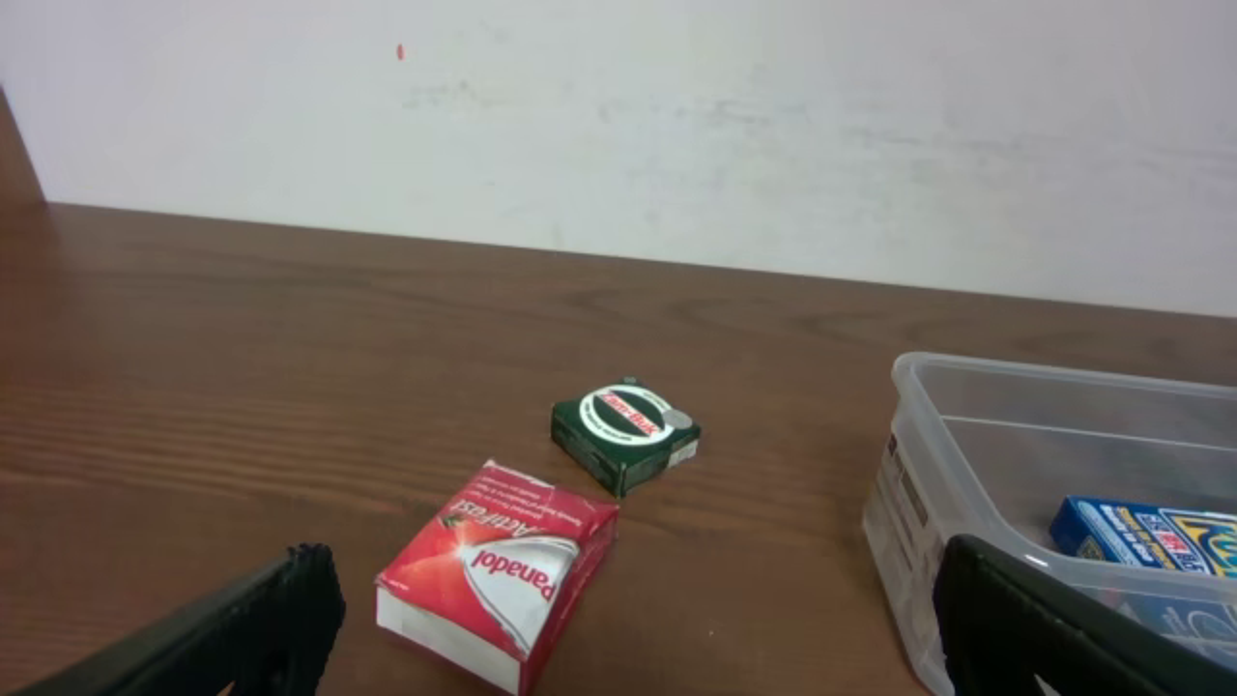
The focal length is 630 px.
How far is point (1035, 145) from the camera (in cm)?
55.4
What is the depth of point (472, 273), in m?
0.56
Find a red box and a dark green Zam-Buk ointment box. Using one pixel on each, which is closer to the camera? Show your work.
Red box: at (484, 582), depth ≈ 24.6 cm
Dark green Zam-Buk ointment box: at (625, 434), depth ≈ 34.7 cm
Depths: 24.6 < 34.7
Answer: red box
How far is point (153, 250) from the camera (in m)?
0.55
